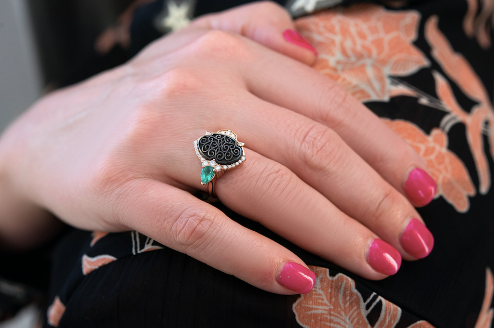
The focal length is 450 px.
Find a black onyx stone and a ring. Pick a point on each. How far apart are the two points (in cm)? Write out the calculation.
Black onyx stone: at (220, 148), depth ≈ 14.4 cm
Ring: at (218, 156), depth ≈ 14.2 cm
Difference across the image ≈ 0.2 cm
Depth difference = 14.4 - 14.2 = 0.2 cm
Straight-line distance = √(difference across the image² + depth difference²) = √(0.2² + 0.2²) = 0.3 cm
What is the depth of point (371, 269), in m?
0.145
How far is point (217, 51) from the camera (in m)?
0.170
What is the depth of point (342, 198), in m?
0.154
